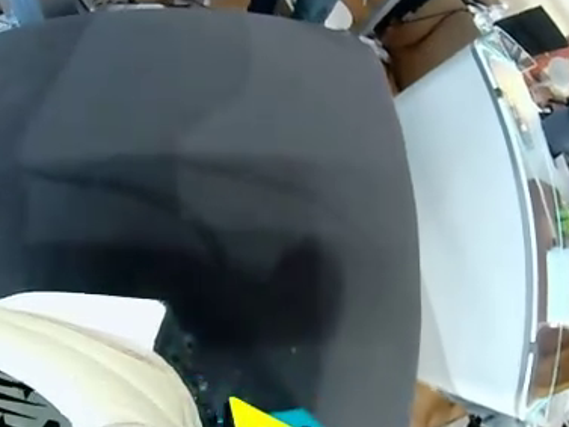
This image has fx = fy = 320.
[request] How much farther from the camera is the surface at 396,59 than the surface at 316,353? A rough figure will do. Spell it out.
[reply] One hundred twenty-seven centimetres.
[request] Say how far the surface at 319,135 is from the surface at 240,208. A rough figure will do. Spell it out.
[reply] Eighteen centimetres.
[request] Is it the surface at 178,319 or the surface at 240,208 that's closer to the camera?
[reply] The surface at 178,319.
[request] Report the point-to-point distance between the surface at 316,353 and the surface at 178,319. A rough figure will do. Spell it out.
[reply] Twenty centimetres.
